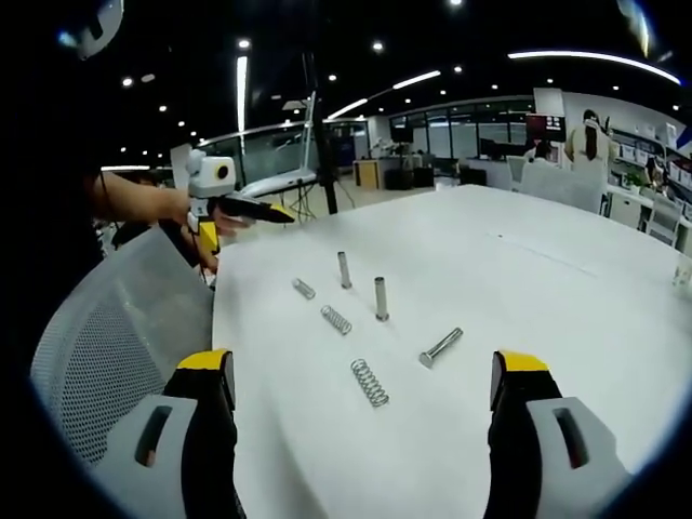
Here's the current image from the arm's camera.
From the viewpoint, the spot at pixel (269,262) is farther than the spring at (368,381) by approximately 285 millimeters.
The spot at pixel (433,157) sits 5322 millimeters from the camera.
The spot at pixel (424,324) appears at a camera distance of 256 millimeters.
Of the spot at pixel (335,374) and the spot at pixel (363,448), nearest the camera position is the spot at pixel (363,448).
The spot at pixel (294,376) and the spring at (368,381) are 76 millimeters apart.
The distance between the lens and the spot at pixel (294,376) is 206 millimeters.
